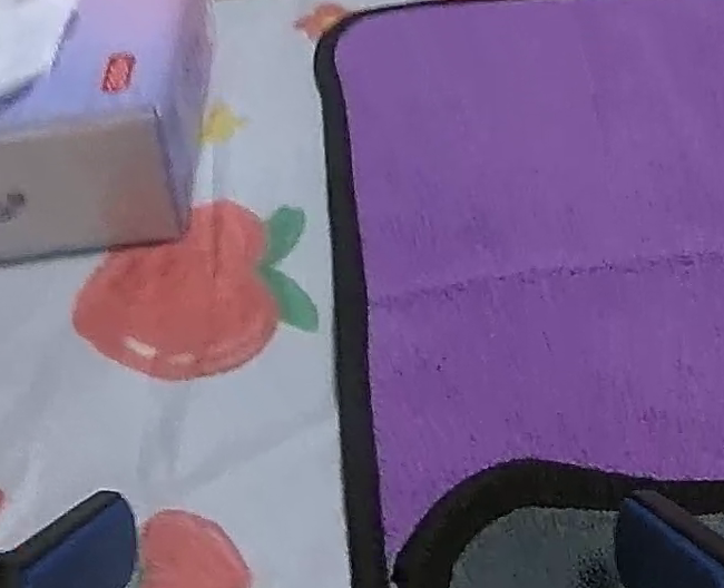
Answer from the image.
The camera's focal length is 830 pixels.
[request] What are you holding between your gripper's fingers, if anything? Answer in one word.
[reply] Nothing
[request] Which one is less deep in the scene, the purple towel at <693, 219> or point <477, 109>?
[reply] the purple towel at <693, 219>
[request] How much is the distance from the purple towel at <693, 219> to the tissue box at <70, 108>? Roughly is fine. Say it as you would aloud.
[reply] two hundred four millimetres
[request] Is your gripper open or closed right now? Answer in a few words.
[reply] It is open.
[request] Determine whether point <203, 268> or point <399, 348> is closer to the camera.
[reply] point <399, 348>
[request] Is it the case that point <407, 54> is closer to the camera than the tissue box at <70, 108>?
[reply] nope
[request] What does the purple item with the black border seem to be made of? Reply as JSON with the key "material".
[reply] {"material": "fabric"}
